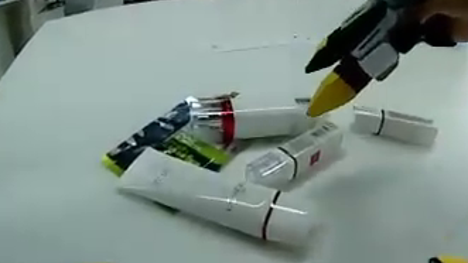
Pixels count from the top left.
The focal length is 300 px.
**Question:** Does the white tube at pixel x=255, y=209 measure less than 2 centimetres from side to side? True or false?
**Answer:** False.

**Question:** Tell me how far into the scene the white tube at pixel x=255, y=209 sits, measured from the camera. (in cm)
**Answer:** 23.4

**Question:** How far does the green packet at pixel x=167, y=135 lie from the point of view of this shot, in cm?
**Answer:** 33.8

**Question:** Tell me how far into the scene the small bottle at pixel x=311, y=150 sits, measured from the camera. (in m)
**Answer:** 0.306

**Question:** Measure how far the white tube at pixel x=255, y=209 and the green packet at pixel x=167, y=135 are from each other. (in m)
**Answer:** 0.162

